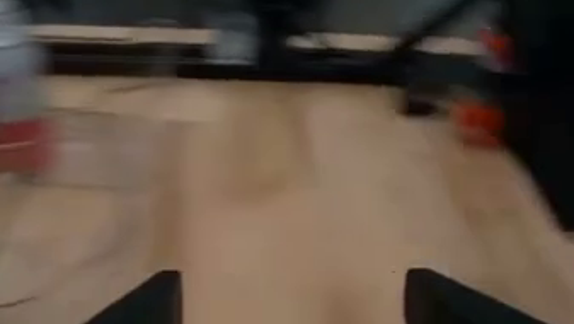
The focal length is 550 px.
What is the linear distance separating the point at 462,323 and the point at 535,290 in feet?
1.28

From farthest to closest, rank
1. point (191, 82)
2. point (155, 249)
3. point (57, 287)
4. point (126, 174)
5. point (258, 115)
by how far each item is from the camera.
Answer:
point (191, 82) → point (258, 115) → point (126, 174) → point (155, 249) → point (57, 287)

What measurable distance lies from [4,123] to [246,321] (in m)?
0.28

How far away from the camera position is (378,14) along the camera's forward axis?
11.620 ft

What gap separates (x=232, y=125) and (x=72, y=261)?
26.2cm

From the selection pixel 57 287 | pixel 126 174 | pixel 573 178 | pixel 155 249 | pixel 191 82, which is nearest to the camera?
pixel 573 178

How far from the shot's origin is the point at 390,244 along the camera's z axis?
0.47 meters

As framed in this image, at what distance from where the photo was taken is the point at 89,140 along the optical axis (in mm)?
564

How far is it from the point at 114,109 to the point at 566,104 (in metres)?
0.47

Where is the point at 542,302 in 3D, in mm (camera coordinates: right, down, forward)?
(189, 105, 421)

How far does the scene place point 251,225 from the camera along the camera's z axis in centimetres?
46.9

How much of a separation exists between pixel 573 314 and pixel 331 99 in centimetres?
37.3

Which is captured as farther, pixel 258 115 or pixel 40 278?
pixel 258 115

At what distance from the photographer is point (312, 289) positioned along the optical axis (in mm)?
411

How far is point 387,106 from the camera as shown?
0.69m

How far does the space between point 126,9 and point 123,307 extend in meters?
3.35

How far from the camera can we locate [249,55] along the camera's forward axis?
738 millimetres

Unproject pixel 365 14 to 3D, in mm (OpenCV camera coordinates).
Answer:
(471, -901, 3530)

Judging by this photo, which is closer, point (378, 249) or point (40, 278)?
point (40, 278)

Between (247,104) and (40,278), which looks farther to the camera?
(247,104)

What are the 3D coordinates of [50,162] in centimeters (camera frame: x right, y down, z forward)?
(-23.0, 0.0, 51.7)

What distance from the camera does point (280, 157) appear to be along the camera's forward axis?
56.7 centimetres

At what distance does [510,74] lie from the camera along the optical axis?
0.33m
